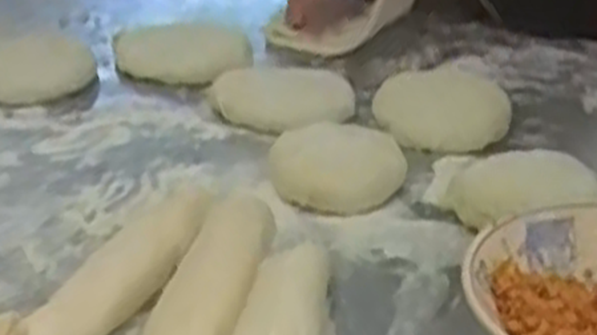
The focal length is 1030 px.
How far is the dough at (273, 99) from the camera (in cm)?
103.3
